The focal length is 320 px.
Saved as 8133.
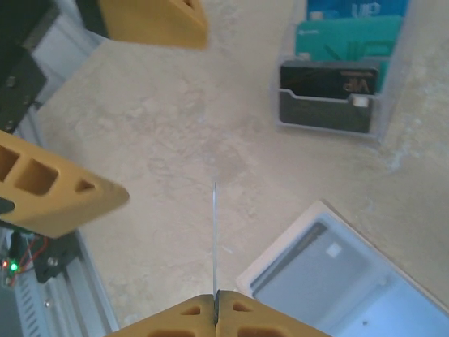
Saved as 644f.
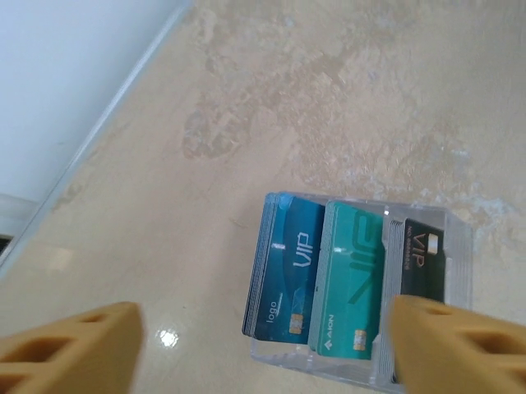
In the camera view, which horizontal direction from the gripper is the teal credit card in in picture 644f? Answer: right
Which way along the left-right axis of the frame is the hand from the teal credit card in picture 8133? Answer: left
